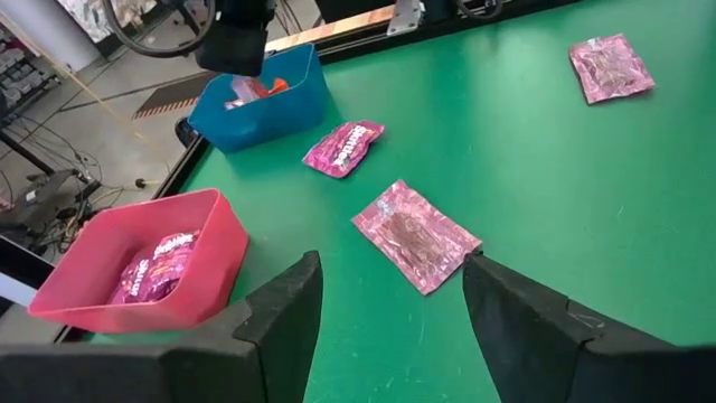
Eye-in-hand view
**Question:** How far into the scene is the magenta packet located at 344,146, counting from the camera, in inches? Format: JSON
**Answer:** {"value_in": 16.8}

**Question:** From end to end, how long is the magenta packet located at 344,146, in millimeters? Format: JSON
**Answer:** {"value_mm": 87}

